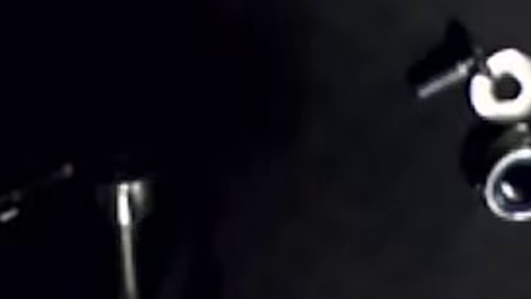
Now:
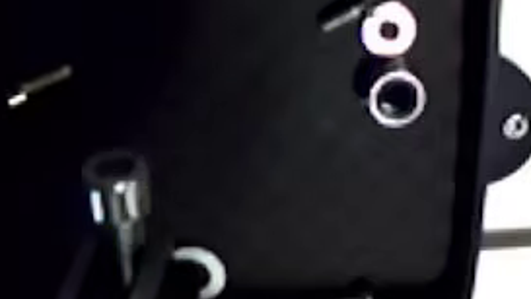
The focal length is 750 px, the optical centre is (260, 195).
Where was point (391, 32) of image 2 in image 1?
[511, 91]
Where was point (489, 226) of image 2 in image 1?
out of view
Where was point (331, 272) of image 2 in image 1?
out of view
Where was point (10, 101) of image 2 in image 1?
[0, 217]
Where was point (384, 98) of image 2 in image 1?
[503, 182]
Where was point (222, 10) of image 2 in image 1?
[277, 76]
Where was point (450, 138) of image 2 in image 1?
out of view
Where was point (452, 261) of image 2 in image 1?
out of view
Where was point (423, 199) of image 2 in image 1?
out of view
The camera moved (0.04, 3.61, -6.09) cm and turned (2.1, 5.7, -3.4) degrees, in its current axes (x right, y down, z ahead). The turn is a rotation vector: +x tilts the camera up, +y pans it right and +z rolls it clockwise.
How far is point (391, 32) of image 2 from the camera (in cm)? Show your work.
Match in image 1: (511, 91)
Lens distortion: too large to triangulate
Depth ≈ 22.6 cm
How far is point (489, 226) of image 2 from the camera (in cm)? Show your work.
Match in image 1: out of view, so can't triangulate
Depth ≈ 26.6 cm
